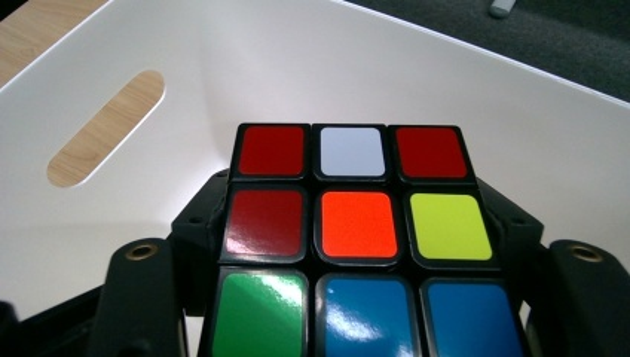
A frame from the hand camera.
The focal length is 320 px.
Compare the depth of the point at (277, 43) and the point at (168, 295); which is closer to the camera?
the point at (168, 295)
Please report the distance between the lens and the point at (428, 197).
2.9 inches
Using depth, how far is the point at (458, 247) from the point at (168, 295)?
2.3 inches
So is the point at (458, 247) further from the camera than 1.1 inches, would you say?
yes
